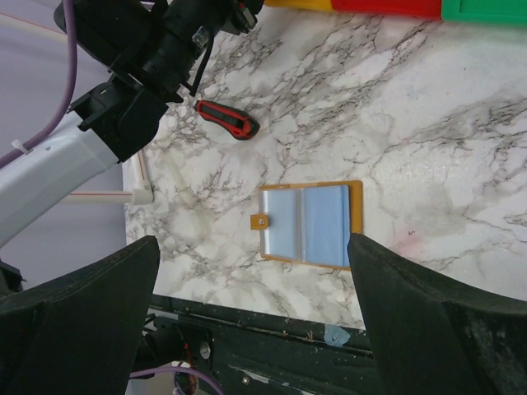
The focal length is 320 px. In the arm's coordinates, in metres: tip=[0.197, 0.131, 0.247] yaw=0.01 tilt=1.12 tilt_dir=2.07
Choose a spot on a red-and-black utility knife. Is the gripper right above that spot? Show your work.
Red-and-black utility knife: pixel (242, 127)
Going straight down, the gripper lands at: (426, 225)
Gap right in the image ≈ -0.248 m
Gap up in the image ≈ 0.141 m
Image right, in the arm's axes = (cos(yaw), sin(yaw)) = (cos(0.01), sin(0.01)) = (1.000, 0.010)
Image up, in the arm's axes = (-sin(yaw), cos(yaw)) = (-0.010, 1.000)
Move = gap right * image right + gap up * image up = -0.248 * (1.000, 0.010) + 0.141 * (-0.010, 1.000) = (-0.249, 0.139) m
New position = tip + move = (0.197, 0.131) + (-0.249, 0.139) = (-0.052, 0.270) m
Distance to move = sqrt((-0.249)^2 + 0.139^2) = 0.285 m
Lined up (within 0.02 m)? 0.285 >= 0.02, so no
